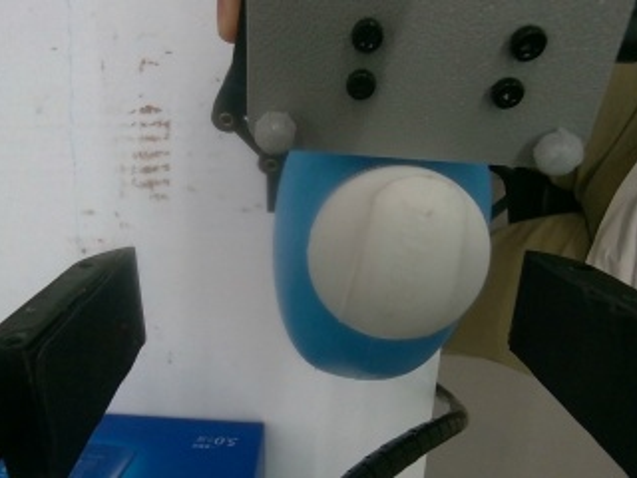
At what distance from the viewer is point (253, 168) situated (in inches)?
12.87

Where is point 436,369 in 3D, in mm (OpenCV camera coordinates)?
(96, 107, 362)

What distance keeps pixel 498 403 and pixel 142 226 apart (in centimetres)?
103.8

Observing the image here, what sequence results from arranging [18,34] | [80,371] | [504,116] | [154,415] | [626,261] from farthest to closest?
[626,261] → [154,415] → [18,34] → [504,116] → [80,371]

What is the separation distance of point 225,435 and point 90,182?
0.751ft

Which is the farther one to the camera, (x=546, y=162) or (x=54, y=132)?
(x=54, y=132)

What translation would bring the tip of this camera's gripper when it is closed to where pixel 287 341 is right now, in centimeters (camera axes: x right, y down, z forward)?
(-2.6, 7.6, 23.8)

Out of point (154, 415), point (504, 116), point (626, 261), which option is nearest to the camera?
point (504, 116)

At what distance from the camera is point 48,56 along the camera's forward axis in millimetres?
309

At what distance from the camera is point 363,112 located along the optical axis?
0.296 feet

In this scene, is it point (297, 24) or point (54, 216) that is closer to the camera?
point (297, 24)

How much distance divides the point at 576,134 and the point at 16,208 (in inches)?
14.88

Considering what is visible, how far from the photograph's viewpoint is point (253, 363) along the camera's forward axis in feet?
1.162

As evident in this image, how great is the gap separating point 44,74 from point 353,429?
1.233 ft

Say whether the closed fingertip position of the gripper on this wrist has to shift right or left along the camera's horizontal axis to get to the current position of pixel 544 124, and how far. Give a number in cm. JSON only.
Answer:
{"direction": "right", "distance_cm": 4.6}

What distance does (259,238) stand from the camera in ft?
1.105

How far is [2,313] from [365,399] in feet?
1.028

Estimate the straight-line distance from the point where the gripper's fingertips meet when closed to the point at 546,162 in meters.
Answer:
0.056

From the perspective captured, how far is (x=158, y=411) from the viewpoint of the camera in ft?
1.178

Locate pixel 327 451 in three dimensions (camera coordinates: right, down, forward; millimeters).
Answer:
(7, 182, 370)

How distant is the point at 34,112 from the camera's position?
31.6 cm

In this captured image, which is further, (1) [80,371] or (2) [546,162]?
(2) [546,162]

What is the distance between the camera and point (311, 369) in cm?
35.6

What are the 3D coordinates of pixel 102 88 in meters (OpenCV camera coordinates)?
(-0.164, -0.114, 0.314)

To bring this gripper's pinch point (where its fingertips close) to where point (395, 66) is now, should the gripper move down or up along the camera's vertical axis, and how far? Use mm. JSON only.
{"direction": "up", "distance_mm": 41}

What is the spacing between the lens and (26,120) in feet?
1.039

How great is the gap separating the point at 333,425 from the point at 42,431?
33.5cm
